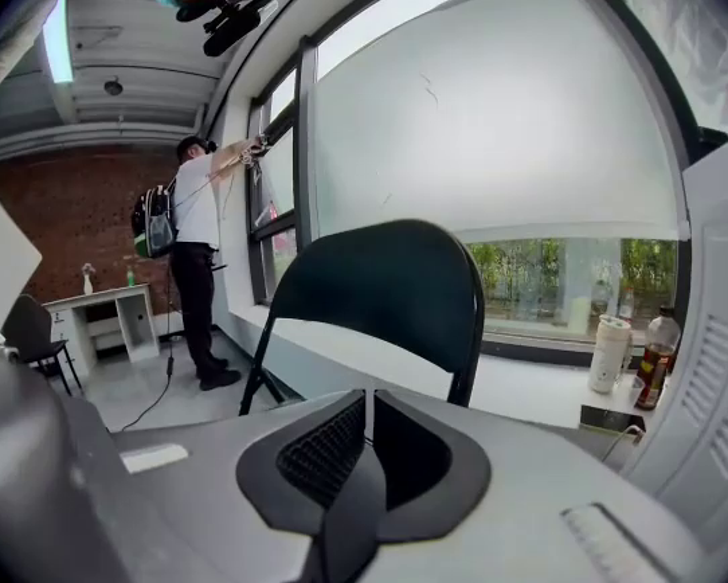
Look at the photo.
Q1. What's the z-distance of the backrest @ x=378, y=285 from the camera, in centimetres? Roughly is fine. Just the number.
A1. 28

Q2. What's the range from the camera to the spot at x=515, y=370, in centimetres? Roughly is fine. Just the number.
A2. 47

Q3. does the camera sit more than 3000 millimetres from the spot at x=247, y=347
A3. No.

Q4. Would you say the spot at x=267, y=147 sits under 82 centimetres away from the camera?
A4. No.

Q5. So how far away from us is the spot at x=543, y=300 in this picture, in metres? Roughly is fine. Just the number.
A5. 0.54

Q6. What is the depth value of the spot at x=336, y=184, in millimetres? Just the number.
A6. 1009

